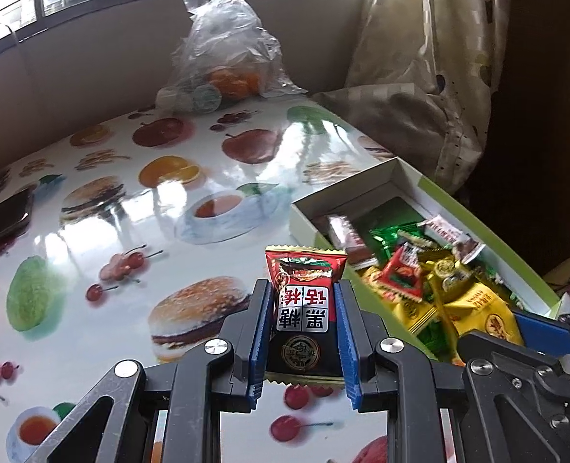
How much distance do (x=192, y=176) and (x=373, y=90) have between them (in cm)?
46.8

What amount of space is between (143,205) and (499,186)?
992 millimetres

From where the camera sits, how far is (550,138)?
570 mm

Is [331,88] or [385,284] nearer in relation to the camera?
[385,284]

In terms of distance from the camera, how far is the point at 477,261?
9.47 inches

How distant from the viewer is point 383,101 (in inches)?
22.61

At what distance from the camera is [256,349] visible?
0.269ft

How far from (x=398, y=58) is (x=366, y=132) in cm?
22.8

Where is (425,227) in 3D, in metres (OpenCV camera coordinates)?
(0.139, -0.003, 0.274)

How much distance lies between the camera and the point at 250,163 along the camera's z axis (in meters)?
0.353

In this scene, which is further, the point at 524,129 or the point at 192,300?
the point at 524,129

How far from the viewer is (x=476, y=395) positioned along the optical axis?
0.054m

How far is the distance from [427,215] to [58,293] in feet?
1.269

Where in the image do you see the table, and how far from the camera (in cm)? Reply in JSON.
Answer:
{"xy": [73, 228], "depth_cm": 27.3}

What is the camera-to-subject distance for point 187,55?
37.0 centimetres

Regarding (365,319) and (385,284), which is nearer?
(365,319)

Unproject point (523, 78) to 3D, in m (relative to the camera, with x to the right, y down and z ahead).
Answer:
(0.666, -0.420, 0.556)

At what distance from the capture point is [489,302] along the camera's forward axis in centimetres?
11.7
